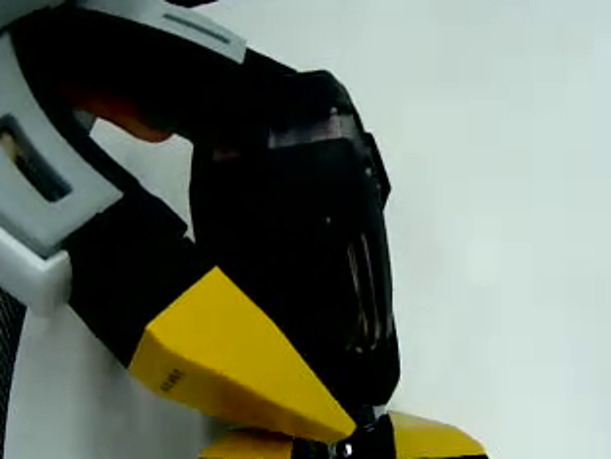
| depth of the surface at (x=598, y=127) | 185 millimetres |
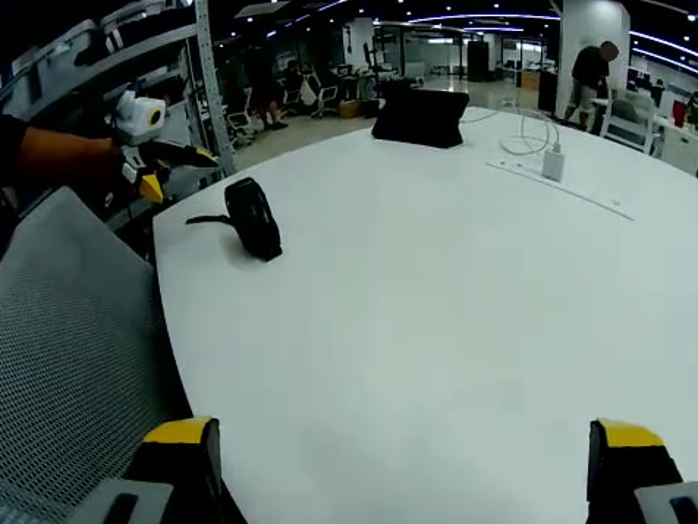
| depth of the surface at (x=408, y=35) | 4898 millimetres |
